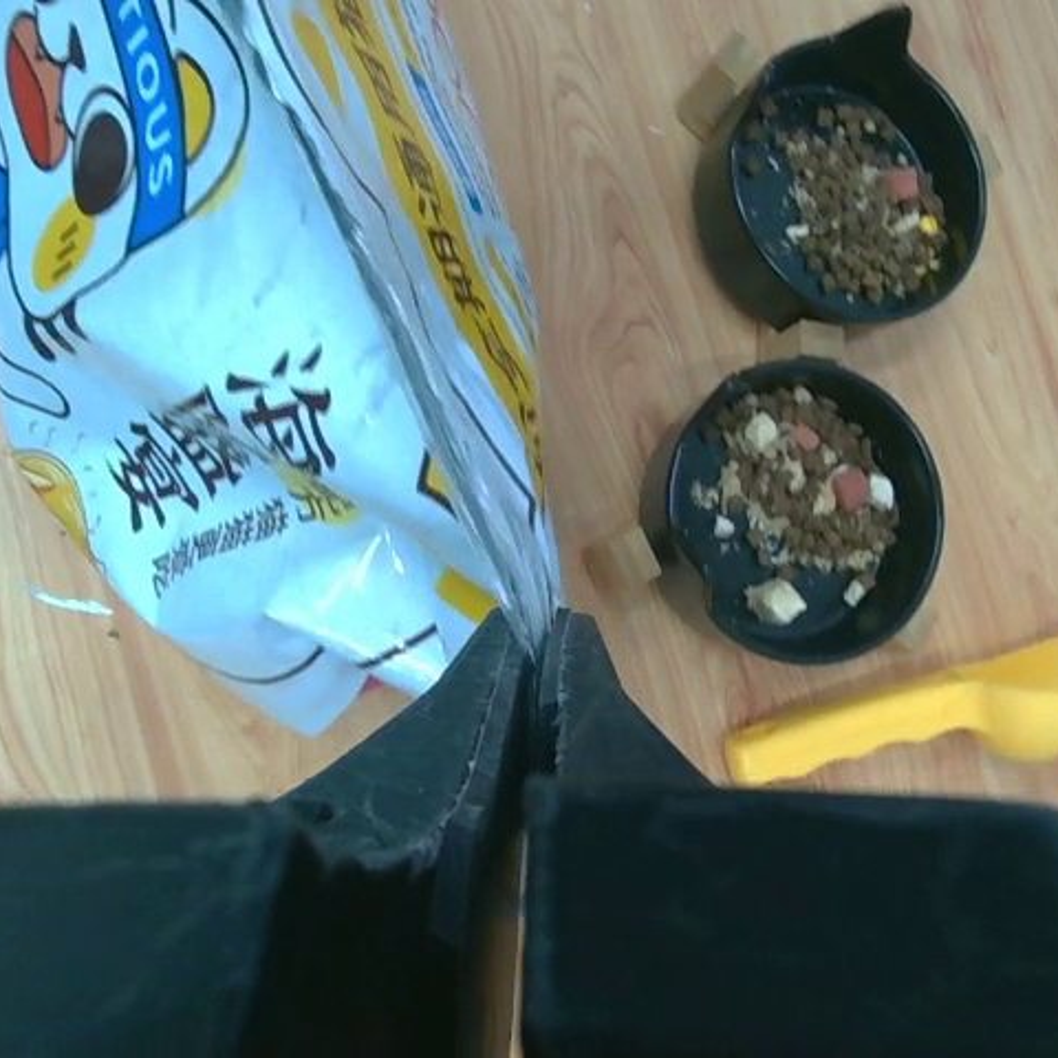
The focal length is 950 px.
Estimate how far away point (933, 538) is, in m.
0.402
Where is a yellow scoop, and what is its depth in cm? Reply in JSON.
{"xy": [1034, 695], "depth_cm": 40.5}
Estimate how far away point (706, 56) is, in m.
0.453
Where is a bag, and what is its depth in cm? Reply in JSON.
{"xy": [217, 243], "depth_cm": 17.3}
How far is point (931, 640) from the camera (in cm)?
45.8
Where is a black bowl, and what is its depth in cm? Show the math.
Position in the image: (847, 67)
Edges: (701, 243), (970, 133)
Apparent span = sqrt((970 - 701)^2 + (243 - 133)^2) = 291 px
Physical span ≈ 13.3 cm
Depth = focal length * physical span / apparent span = 950 * 13.3 / 291 = 43.4 cm
